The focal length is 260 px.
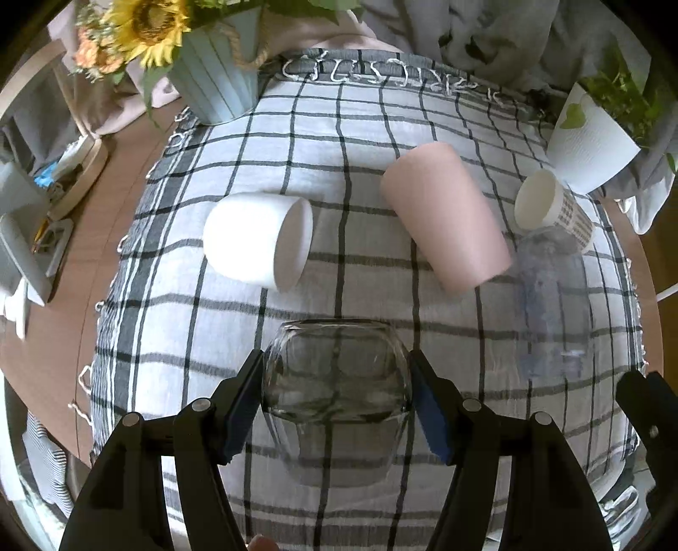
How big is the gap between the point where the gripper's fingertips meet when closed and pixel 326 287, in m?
0.084

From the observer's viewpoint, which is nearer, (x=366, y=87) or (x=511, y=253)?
(x=511, y=253)

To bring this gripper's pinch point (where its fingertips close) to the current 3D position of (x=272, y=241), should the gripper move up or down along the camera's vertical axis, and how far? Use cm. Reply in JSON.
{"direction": "up", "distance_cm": 6.2}

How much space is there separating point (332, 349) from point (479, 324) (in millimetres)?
154

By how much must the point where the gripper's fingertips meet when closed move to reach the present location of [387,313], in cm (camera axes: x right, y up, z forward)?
(4.1, 1.4, 6.9)

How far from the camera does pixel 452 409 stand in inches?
2.86

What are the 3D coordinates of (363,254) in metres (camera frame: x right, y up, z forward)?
(0.023, 0.027, 0.216)

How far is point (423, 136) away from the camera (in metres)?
0.274

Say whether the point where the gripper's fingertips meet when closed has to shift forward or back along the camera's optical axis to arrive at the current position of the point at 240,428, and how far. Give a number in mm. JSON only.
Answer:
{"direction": "back", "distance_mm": 56}

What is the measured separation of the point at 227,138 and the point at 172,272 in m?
0.190

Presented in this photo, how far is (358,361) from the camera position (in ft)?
0.325

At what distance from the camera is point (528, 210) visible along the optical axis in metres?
0.211

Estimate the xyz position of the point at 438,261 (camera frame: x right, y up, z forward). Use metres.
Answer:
(0.075, 0.019, 0.181)

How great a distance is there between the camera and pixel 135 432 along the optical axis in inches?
2.11

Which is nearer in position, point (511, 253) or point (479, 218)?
point (479, 218)

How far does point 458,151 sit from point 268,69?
32.6 centimetres

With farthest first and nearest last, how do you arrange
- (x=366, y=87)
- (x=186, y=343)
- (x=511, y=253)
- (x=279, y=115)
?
(x=366, y=87) → (x=279, y=115) → (x=511, y=253) → (x=186, y=343)

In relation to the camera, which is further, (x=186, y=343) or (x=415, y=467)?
(x=186, y=343)

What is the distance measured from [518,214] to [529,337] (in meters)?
0.137

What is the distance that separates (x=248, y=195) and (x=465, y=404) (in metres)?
0.175

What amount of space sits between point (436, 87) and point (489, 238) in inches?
13.37

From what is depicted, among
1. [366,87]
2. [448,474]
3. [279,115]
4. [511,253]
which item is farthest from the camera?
[366,87]

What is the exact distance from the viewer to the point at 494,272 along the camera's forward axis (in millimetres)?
155

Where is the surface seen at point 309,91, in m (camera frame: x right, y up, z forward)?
(-0.041, 0.299, 0.313)

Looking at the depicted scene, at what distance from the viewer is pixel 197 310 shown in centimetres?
19.9

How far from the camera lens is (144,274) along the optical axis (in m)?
0.210

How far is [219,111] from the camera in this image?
0.267m
